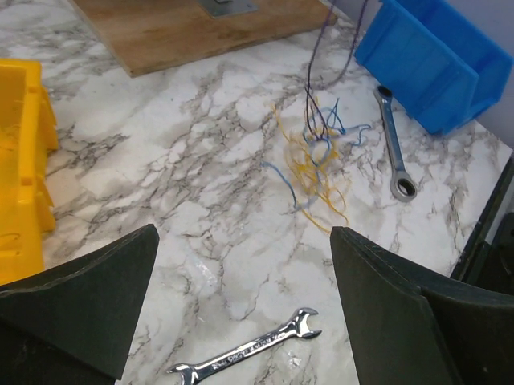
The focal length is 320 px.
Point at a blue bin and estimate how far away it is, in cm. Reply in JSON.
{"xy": [434, 65], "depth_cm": 47.4}
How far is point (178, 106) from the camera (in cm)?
39.4
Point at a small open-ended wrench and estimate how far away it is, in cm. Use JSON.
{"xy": [244, 350], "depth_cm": 27.2}
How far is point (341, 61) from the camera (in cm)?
56.2
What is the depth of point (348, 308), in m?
0.124
